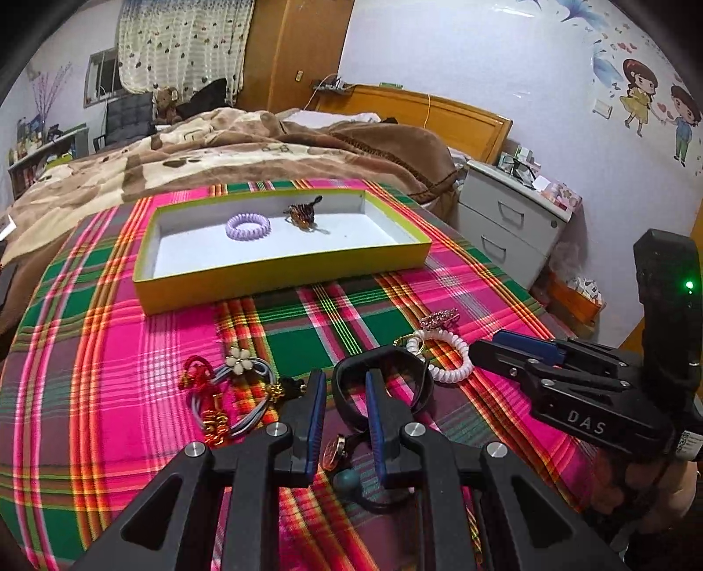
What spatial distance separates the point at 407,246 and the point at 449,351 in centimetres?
10.9

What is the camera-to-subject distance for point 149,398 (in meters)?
0.126

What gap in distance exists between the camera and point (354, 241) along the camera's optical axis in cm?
30.0

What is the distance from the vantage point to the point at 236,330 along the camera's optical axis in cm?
18.0

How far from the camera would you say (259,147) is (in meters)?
0.843

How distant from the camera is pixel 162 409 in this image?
124 mm

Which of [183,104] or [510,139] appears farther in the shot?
[183,104]

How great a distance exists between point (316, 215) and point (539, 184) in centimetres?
94.0

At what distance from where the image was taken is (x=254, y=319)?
0.627 ft

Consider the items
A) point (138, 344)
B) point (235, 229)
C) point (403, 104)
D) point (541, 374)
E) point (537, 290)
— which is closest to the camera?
point (541, 374)

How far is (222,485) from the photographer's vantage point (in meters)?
0.063

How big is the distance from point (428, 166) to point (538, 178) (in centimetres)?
47.3

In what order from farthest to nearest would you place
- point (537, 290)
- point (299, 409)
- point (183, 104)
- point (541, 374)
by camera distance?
point (183, 104) > point (537, 290) > point (541, 374) > point (299, 409)

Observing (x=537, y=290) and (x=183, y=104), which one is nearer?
(x=537, y=290)

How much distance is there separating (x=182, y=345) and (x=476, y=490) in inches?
7.27

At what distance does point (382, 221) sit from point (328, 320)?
7.49 inches

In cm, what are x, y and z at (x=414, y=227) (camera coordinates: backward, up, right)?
(-29.0, 9.0, 7.4)

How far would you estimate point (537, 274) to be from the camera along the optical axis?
2.446ft

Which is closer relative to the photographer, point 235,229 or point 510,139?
point 235,229

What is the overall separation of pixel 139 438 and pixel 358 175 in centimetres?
73.7

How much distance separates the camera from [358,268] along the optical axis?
24.5cm

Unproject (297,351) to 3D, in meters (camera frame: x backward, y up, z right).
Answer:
(-0.179, -0.030, -0.035)

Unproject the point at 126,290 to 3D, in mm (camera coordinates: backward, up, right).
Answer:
(-182, 15, -199)
